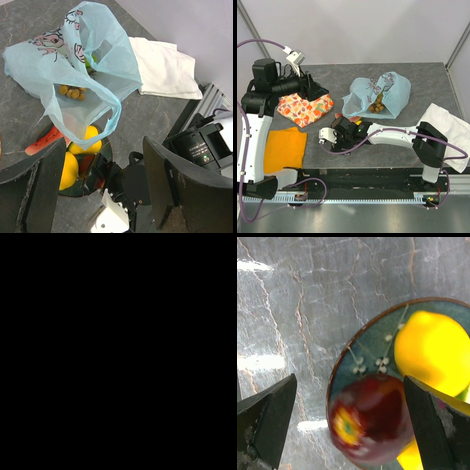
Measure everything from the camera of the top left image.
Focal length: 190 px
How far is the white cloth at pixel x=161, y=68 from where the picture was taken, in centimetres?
75.7

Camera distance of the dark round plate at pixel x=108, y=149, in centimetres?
54.4

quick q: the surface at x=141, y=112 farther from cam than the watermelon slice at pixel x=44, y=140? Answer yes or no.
Yes

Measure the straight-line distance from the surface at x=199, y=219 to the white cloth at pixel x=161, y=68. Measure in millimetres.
742

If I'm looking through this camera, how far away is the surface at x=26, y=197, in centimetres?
7.5

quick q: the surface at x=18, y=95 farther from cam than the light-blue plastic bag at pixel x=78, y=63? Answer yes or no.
Yes

